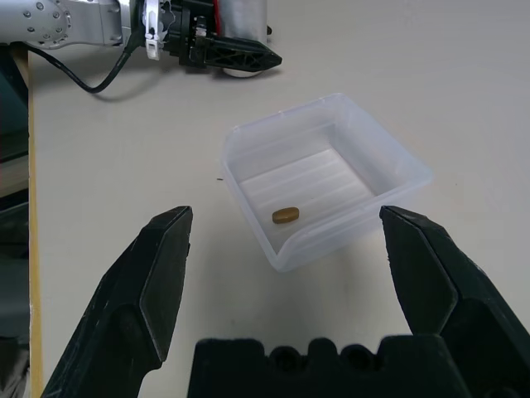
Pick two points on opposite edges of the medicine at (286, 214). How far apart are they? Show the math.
Real size ≈ 1.8 cm
Opposite edges: (272, 218), (299, 212)
Size in pixels = √((299 - 272)² + (218 - 212)²) = 28 px
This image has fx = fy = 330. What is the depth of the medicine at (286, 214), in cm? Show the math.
Distance = focal length × real size / size in pixels = 330 × 1.8 / 28 = 21.2 cm
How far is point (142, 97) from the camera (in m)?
0.314
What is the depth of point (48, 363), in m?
0.166
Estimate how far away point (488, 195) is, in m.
0.219
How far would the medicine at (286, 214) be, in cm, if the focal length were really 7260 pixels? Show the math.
Distance = focal length × real size / size in pixels = 7260 × 1.8 / 28 = 466.7 cm
